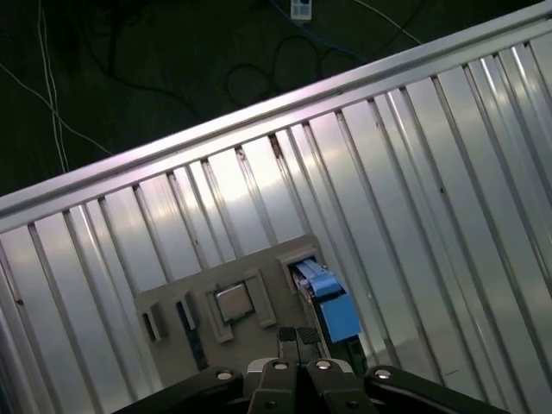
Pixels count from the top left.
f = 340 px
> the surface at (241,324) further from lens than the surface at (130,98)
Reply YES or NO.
NO
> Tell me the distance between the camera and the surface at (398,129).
39.0 centimetres
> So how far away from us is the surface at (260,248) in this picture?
37.8 centimetres
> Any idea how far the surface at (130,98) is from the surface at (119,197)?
96.6 centimetres
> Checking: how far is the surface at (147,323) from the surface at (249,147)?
21.4 centimetres
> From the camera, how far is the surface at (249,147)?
38.1 centimetres
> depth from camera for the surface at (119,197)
37.4 centimetres
